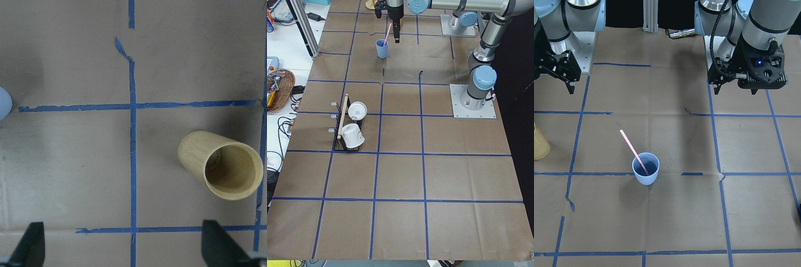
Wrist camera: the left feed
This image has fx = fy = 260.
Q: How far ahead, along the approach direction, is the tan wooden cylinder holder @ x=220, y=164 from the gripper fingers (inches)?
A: 11.8 inches
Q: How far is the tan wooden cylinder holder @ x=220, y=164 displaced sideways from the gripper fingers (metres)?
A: Right: 0.200 metres
